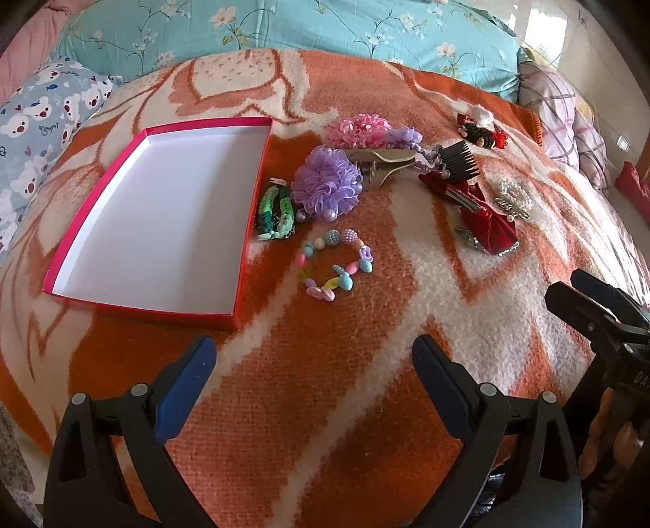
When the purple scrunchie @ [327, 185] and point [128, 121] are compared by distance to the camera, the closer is the purple scrunchie @ [327, 185].
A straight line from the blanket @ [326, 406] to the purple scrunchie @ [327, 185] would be 175mm long.
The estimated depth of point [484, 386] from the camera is 65mm.
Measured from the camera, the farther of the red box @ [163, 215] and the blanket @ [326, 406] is the red box.
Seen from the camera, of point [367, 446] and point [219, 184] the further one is point [219, 184].
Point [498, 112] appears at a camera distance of 439mm.
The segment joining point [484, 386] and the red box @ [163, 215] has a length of 284mm.
